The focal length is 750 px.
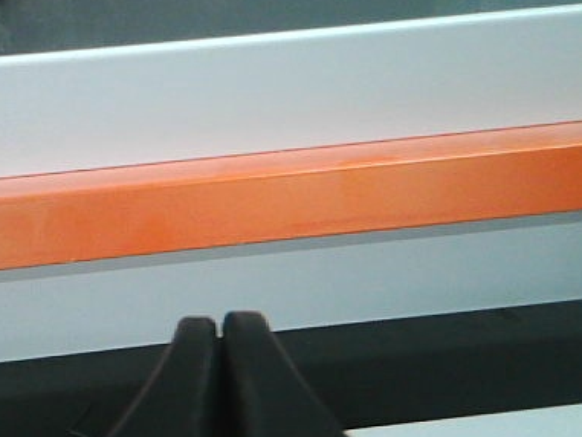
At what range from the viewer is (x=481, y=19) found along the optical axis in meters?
0.234

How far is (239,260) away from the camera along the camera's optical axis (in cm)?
25.2

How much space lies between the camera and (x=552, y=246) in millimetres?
262

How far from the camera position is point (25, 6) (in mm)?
879

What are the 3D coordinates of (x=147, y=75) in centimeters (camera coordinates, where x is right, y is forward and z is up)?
(-4.3, 22.3, 4.3)

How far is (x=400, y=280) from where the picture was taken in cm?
26.0

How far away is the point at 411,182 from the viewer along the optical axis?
0.224 m

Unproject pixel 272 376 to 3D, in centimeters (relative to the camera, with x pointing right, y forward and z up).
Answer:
(-0.2, 9.5, -2.0)

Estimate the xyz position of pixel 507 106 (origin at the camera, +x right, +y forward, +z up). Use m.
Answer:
(0.068, 0.246, 0.036)

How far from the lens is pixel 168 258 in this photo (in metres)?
0.249

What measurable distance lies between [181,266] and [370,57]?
0.092 meters

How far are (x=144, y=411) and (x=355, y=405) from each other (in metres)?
0.245

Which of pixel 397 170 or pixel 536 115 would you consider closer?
pixel 397 170

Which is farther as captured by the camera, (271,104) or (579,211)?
(579,211)

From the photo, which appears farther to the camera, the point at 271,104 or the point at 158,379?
the point at 271,104

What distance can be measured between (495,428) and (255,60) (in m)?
0.152

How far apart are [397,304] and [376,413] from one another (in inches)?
2.87

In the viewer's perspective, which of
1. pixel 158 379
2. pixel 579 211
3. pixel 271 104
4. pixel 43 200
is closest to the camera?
pixel 158 379

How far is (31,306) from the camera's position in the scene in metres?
0.251

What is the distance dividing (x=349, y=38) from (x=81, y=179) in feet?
0.300

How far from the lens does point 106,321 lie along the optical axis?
25.6 centimetres

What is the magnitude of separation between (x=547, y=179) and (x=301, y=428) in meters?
0.168

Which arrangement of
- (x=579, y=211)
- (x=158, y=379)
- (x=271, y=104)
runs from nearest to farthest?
(x=158, y=379) → (x=271, y=104) → (x=579, y=211)
